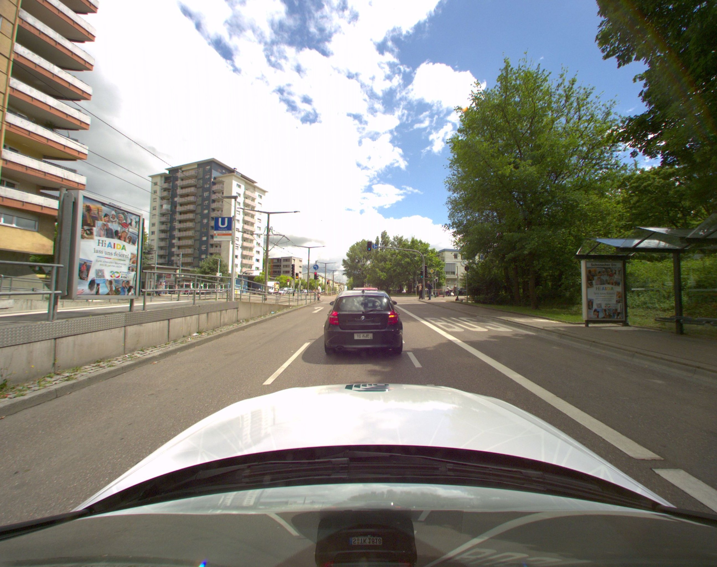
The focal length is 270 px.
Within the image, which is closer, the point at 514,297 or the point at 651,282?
the point at 651,282

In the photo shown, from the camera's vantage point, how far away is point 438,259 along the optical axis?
2306 inches

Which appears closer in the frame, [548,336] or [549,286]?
[548,336]

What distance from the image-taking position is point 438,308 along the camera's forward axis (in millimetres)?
17607

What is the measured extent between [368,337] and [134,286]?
17.0ft

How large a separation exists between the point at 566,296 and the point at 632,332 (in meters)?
10.9

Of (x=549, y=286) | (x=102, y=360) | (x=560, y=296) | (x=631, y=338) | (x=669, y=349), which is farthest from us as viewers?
(x=549, y=286)

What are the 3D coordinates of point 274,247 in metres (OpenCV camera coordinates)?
(-9.65, -3.67, 29.15)

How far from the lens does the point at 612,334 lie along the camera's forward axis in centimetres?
727

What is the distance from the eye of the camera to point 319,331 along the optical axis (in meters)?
8.80

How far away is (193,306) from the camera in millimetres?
7717

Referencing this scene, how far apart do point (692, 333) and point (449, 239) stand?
16489 mm

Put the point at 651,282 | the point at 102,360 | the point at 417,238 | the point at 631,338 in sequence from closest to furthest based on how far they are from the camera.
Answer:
the point at 102,360, the point at 631,338, the point at 651,282, the point at 417,238

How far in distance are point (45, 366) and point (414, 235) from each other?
70.9m

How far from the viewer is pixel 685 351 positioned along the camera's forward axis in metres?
5.34

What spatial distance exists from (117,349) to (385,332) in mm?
5311

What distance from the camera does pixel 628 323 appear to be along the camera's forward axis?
8964 mm

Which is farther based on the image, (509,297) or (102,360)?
(509,297)

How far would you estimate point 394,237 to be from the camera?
72.0 metres

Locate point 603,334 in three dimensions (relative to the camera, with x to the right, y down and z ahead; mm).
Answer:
(6545, 1401, 7318)

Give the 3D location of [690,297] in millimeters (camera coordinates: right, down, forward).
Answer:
(13595, 627, 11171)

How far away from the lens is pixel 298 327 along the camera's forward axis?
32.3 ft

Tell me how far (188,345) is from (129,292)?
1.71 metres
